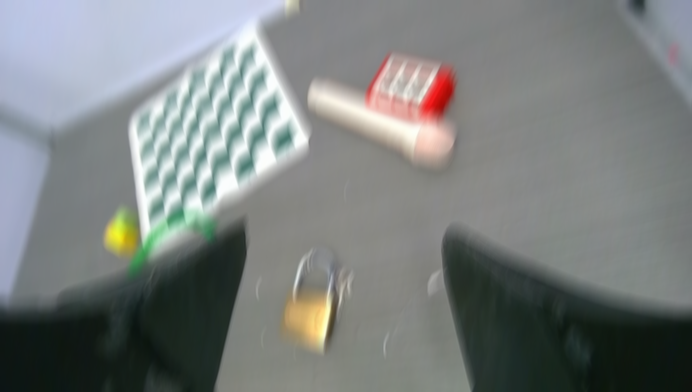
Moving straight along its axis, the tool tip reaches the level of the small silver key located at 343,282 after 107 mm.
